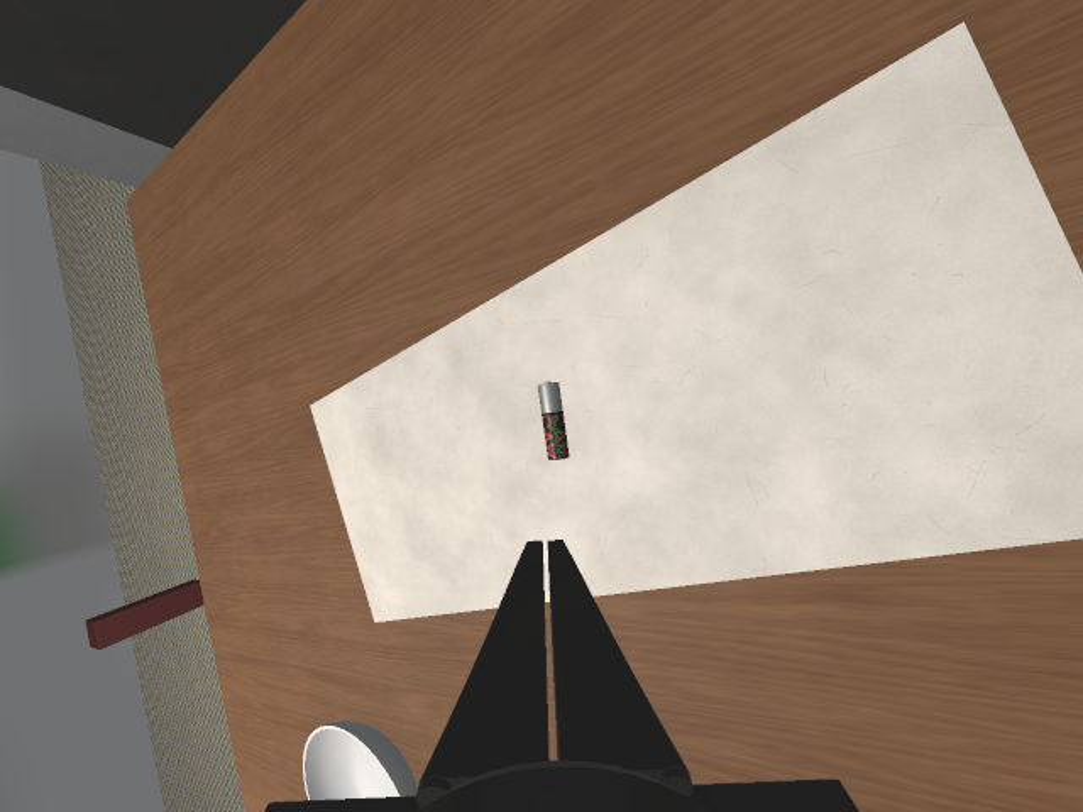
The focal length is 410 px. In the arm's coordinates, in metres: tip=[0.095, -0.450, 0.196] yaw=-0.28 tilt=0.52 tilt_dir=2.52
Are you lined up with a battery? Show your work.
Battery: pixel (554, 420)
Going straight down, the gripper lands at: (638, 472)
Error right in the image ≈ -0.051 m
Error up in the image ≈ 0.033 m
Image right, in the arm's axes = (cos(yaw), sin(yaw)) = (cos(-0.28), sin(-0.28)) = (0.961, -0.276)
Image up, in the arm's axes = (-sin(yaw), cos(yaw)) = (0.276, 0.961)
Move = error right · image right + error up · image up = -0.051 · (0.961, -0.276) + 0.033 · (0.276, 0.961) = (-0.040, 0.046) m
Target = tip + move = (0.095, -0.450) + (-0.040, 0.046) = (0.055, -0.404) m
Distance to move = √((-0.040)² + 0.046²) = 0.061 m
Lined up (within 0.02 m)? 0.061 ≥ 0.02, so no
